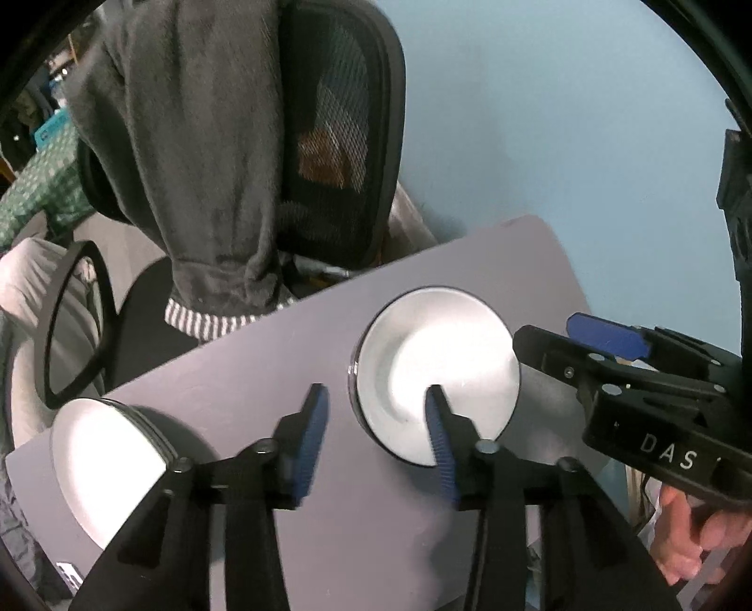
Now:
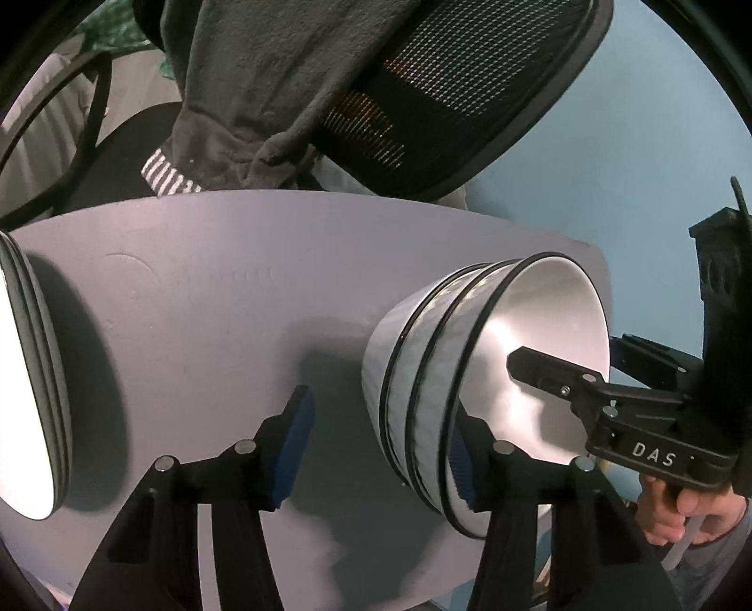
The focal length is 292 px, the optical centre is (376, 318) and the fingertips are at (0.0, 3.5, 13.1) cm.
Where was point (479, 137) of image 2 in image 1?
[372, 197]
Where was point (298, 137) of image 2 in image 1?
[266, 255]
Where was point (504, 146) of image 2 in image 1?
[389, 197]
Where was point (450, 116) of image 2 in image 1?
[349, 194]
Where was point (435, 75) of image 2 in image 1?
[325, 170]
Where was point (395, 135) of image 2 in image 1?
[326, 221]
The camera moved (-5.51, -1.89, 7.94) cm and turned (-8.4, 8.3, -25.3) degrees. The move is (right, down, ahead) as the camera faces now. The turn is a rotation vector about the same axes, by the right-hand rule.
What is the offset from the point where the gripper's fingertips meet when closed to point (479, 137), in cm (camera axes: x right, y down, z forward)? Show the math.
Match in image 1: (372, 197)
Lens distortion: too large to triangulate
Depth by eye ~ 15.1 cm
Right of the camera ~ 6.5 cm
Down from the camera ~ -11.5 cm
From the fingertips = (right, down, depth) - fingertips = (6.5, -11.5, 15.1) - (0.0, 3.5, 13.1) = (6.5, -15.0, 2.0) cm
Is that point where the fingertips would close? no
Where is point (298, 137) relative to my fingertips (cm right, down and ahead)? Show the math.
Match in image 1: (266, 255)
Lens distortion: too large to triangulate
Depth by eye ~ 24.7 cm
Right of the camera ~ -7.9 cm
Down from the camera ~ -18.4 cm
From the fingertips = (right, down, depth) - fingertips = (-7.9, -18.4, 24.7) - (0.0, 3.5, 13.1) = (-7.9, -21.9, 11.6) cm
Is that point where the fingertips would close? no
